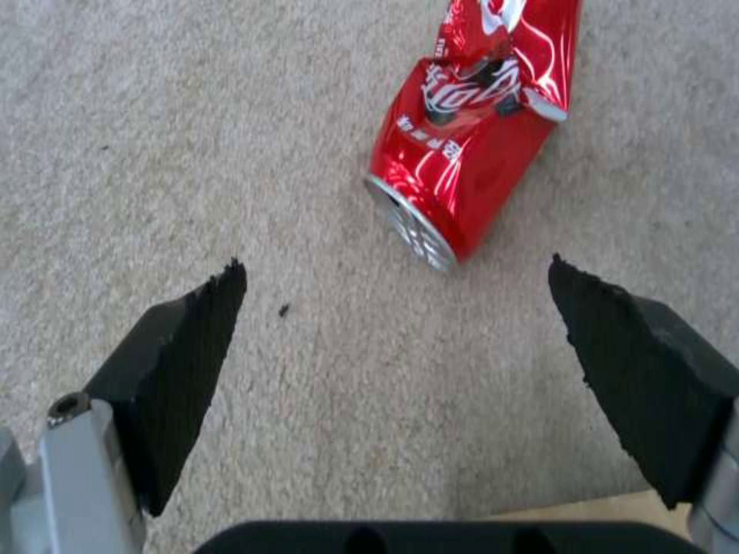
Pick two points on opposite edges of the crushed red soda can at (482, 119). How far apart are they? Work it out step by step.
Real span ≈ 6.1 cm
Opposite edges: (407, 76), (539, 152)
Span in the image = √((539 − 407)² + (152 − 76)²) = 152 px
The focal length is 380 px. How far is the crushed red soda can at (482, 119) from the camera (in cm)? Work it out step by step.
Depth = focal length × real span ÷ span in the image = 380 × 6.1 ÷ 152 = 15.2 cm
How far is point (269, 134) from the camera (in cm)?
21.7
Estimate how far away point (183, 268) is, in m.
0.203
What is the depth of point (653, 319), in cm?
8.8
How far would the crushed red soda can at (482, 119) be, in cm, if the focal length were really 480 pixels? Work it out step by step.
Depth = focal length × real span ÷ span in the image = 480 × 6.1 ÷ 152 = 19.3 cm
